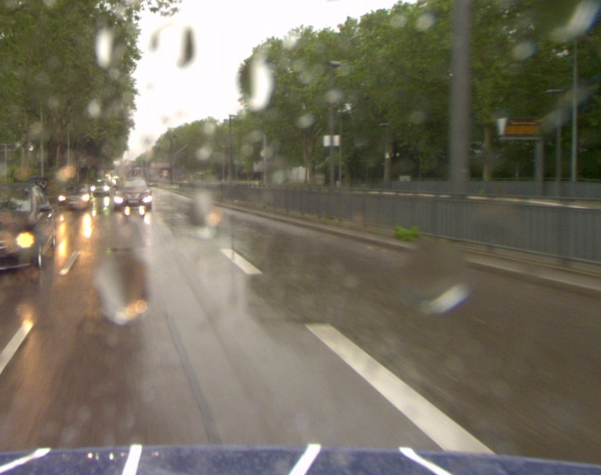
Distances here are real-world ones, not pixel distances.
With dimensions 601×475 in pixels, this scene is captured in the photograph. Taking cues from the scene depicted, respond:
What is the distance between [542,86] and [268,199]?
24316 mm

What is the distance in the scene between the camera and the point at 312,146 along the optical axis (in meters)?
79.8

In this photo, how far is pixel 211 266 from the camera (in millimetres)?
9517

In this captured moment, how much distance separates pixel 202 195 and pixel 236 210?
44.7 ft

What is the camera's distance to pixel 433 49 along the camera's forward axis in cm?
4421

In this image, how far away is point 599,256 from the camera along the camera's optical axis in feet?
27.2

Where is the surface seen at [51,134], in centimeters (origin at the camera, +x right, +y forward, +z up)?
(-2286, 4401, 933)

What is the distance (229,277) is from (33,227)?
3368 millimetres

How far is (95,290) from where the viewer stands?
753cm

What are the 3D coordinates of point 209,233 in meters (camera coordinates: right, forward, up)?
(-2.60, 14.59, 0.09)

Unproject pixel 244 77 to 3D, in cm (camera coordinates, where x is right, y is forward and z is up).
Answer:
(-796, 7092, 2159)

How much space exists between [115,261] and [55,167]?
38426 mm

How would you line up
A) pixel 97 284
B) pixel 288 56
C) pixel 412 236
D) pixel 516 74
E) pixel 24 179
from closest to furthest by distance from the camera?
pixel 97 284 → pixel 412 236 → pixel 24 179 → pixel 516 74 → pixel 288 56

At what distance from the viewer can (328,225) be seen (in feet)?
51.6

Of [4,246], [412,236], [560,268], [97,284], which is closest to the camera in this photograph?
[4,246]

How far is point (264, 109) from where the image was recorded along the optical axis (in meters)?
76.5

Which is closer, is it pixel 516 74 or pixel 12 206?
pixel 12 206

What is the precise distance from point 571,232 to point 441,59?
119 feet

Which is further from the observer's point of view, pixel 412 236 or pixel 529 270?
pixel 412 236

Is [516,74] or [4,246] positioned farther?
[516,74]

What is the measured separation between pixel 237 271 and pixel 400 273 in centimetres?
424

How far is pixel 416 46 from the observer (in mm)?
44425

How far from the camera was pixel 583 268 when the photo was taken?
28.0 feet
